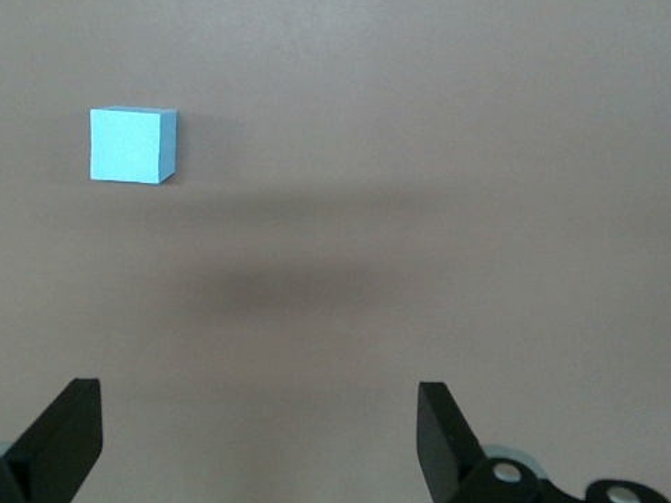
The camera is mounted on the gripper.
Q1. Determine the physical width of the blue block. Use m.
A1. Around 0.072m

